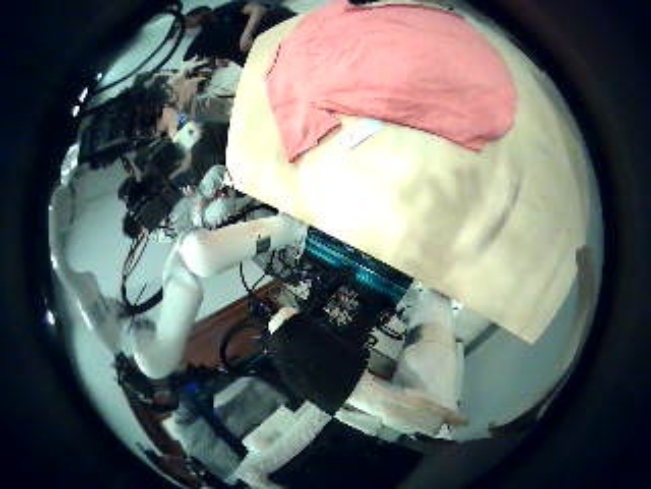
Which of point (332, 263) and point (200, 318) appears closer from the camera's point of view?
point (332, 263)

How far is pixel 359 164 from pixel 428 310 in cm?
31.3

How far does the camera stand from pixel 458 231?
8.15 inches

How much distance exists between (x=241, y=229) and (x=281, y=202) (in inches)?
5.80

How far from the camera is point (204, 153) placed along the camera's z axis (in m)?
1.54

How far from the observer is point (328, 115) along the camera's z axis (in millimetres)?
255

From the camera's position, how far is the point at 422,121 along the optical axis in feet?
0.58

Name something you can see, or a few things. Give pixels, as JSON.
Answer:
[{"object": "whole garment", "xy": [397, 72]}]

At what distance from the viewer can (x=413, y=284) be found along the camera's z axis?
31.0 centimetres

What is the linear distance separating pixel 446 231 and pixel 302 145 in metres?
0.36

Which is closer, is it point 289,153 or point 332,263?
point 289,153

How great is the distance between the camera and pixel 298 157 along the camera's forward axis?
0.36 m

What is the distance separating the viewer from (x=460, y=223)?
20.1 cm

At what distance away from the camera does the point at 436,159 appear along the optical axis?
0.20 metres

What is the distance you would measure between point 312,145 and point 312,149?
15 mm

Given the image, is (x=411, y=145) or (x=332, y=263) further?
(x=332, y=263)

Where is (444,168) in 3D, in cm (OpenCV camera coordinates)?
(20.5, -12.0, 19.4)

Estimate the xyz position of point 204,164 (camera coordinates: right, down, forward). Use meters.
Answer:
(-1.588, -1.041, 1.629)
